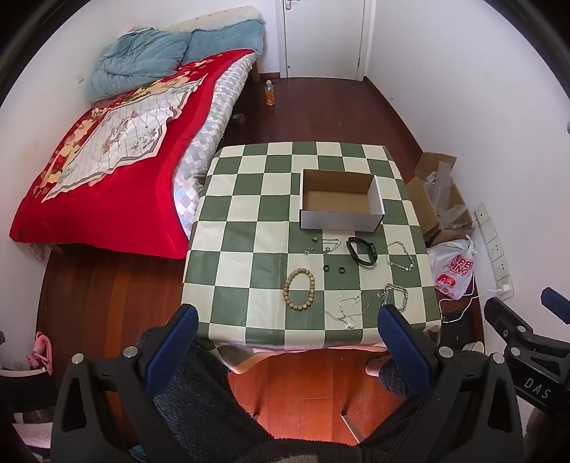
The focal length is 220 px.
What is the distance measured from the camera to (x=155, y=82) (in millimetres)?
1180

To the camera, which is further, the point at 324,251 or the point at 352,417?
the point at 352,417

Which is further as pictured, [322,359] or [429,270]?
[322,359]

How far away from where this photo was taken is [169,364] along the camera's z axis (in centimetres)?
7.2

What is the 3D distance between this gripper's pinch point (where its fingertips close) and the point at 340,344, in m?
0.331

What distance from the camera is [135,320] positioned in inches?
32.43

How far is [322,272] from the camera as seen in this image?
17.88 inches

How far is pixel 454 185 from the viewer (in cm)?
87.9

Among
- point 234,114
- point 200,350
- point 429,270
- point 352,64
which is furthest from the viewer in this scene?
point 352,64

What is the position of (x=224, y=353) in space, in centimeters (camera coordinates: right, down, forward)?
(-14.1, 25.4, 43.8)

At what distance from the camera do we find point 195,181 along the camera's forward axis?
0.603 meters

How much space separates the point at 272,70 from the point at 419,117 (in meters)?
1.700

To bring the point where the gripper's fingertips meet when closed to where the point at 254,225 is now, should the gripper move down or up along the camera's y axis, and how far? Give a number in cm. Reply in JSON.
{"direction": "up", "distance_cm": 7.2}

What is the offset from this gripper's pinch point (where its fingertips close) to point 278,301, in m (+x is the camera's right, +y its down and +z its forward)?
(-0.017, 0.085, 0.298)

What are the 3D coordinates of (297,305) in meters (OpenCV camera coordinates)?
(0.021, 0.126, 0.423)

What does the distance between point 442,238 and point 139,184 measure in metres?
1.194

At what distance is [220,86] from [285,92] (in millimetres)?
1118

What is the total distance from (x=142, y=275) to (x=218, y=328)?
0.805 meters

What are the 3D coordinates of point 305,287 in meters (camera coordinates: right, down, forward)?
(0.038, 0.095, 0.440)

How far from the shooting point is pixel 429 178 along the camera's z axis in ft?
3.157

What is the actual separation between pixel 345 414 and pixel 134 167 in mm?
1175

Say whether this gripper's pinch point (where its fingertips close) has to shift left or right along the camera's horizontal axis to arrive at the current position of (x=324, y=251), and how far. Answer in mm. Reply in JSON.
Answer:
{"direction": "right", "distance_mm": 82}

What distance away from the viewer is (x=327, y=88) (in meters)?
1.813

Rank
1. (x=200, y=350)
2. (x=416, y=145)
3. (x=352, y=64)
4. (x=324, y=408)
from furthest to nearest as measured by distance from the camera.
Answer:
1. (x=352, y=64)
2. (x=416, y=145)
3. (x=324, y=408)
4. (x=200, y=350)

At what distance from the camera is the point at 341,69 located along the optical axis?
184.8 cm

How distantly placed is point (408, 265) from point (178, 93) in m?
1.247

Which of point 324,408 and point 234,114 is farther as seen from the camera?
point 234,114
